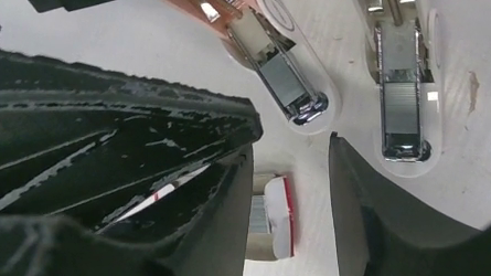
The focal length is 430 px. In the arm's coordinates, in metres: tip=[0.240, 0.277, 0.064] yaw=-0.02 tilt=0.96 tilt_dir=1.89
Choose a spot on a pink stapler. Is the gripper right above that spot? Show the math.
Pink stapler: at (230, 24)
Spot straight below the gripper: (337, 135)
Error right in the image ≈ -0.038 m
Error up in the image ≈ 0.047 m
Image right, in the arm's axes = (cos(yaw), sin(yaw)) = (cos(-0.02), sin(-0.02)) = (1.000, -0.020)
Image up, in the arm's axes = (-sin(yaw), cos(yaw)) = (0.020, 1.000)
Move = error right × image right + error up × image up = -0.038 × (1.000, -0.020) + 0.047 × (0.020, 1.000) = (-0.037, 0.048) m
Target = tip + move = (0.240, 0.277) + (-0.037, 0.048) = (0.203, 0.325) m
Distance to move = √((-0.037)² + 0.048²) = 0.061 m
Lined up (within 0.02 m)? 0.061 ≥ 0.02, so no
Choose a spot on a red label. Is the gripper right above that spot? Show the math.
Red label: at (291, 246)
Spot straight below the gripper: (337, 135)
Error right in the image ≈ -0.019 m
Error up in the image ≈ -0.051 m
Image right, in the arm's axes = (cos(yaw), sin(yaw)) = (cos(-0.02), sin(-0.02)) = (1.000, -0.020)
Image up, in the arm's axes = (-sin(yaw), cos(yaw)) = (0.020, 1.000)
Move = error right × image right + error up × image up = -0.019 × (1.000, -0.020) + (-0.051) × (0.020, 1.000) = (-0.020, -0.051) m
Target = tip + move = (0.240, 0.277) + (-0.020, -0.051) = (0.220, 0.226) m
Distance to move = √((-0.020)² + (-0.051)²) = 0.055 m
Lined up (within 0.02 m)? 0.055 ≥ 0.02, so no
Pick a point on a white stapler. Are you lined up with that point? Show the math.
White stapler: at (391, 32)
Spot straight below the gripper: (337, 135)
Error right in the image ≈ 0.029 m
Error up in the image ≈ 0.042 m
Image right, in the arm's axes = (cos(yaw), sin(yaw)) = (cos(-0.02), sin(-0.02)) = (1.000, -0.020)
Image up, in the arm's axes = (-sin(yaw), cos(yaw)) = (0.020, 1.000)
Move = error right × image right + error up × image up = 0.029 × (1.000, -0.020) + 0.042 × (0.020, 1.000) = (0.030, 0.041) m
Target = tip + move = (0.240, 0.277) + (0.030, 0.041) = (0.270, 0.318) m
Distance to move = √(0.030² + 0.041²) = 0.051 m
Lined up (within 0.02 m)? 0.051 ≥ 0.02, so no
